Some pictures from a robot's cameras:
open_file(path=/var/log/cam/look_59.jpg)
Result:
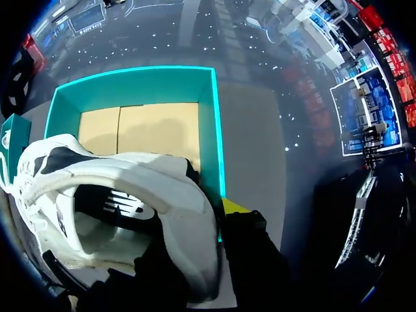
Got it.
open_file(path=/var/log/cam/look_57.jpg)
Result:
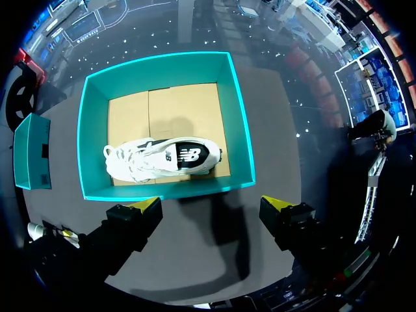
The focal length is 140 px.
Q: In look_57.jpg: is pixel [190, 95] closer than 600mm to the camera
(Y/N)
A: Y
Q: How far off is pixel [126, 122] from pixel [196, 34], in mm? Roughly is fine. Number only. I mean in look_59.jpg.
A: 415
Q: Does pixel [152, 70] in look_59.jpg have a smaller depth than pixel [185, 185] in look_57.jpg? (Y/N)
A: Y
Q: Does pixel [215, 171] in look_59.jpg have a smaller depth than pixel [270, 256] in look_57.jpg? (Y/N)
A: Y
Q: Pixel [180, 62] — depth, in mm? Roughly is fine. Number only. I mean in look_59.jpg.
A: 361
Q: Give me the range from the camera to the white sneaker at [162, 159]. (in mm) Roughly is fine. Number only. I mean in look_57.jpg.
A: 262
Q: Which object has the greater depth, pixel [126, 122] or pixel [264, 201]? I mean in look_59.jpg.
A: pixel [264, 201]
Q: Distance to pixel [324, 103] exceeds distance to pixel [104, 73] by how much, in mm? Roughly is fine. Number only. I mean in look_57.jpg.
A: 287
